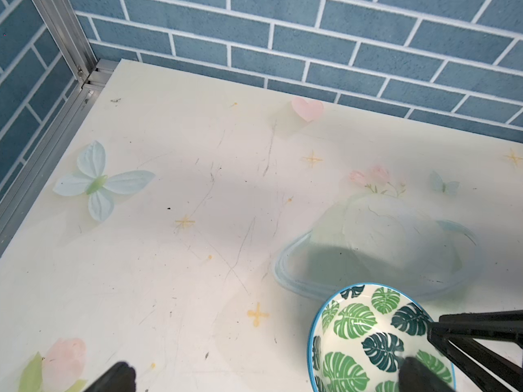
For alignment with the leaf-print bowl located at (369, 330), the direction of travel is right.
Looking down the gripper's axis, the fingertips are behind the leaf-print bowl located at (369, 330) by 0.124 meters.
